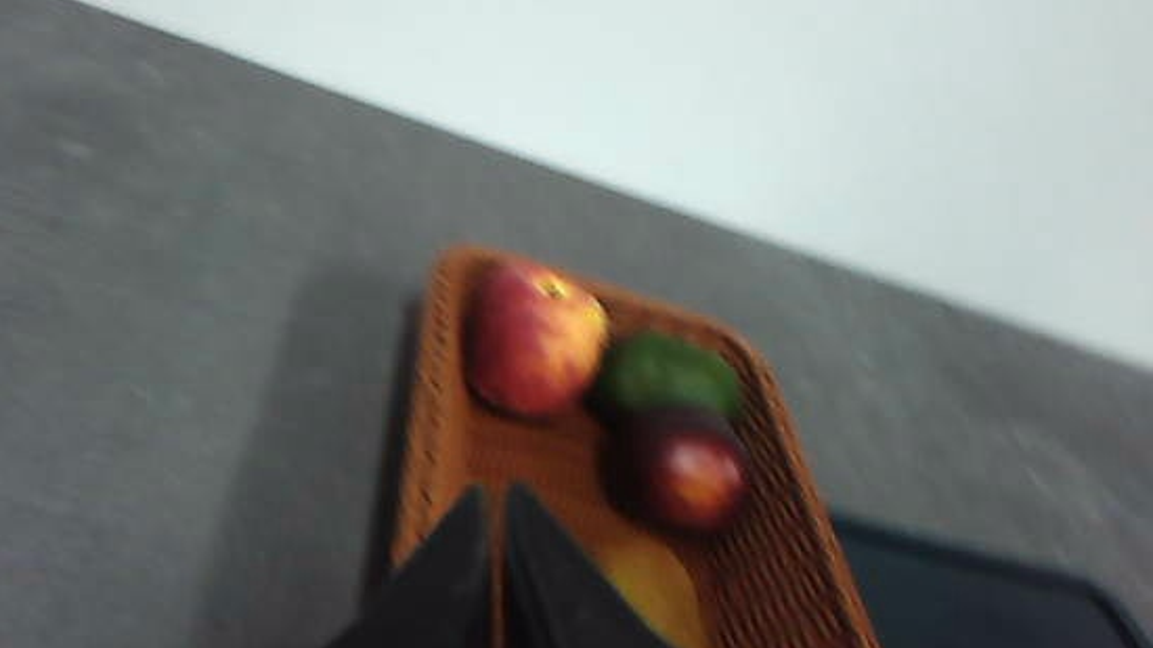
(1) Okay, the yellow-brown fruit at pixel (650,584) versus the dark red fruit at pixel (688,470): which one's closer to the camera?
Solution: The yellow-brown fruit, by the look of it.
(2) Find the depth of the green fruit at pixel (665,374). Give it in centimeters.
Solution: Roughly 48 cm from the viewpoint.
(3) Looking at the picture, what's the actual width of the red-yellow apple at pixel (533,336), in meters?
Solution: Somewhere near 0.07 m.
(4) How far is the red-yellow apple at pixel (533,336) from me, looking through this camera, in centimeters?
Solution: I'd estimate 45 cm.
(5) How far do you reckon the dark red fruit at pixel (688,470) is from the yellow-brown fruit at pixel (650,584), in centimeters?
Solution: My estimate is 8 cm.
